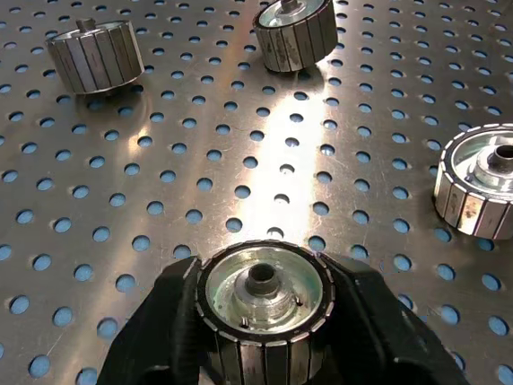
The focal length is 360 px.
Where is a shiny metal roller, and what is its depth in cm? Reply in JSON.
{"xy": [473, 186], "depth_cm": 12.3}
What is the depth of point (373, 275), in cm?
8.5
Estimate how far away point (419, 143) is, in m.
0.161
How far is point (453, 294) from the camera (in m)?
0.120
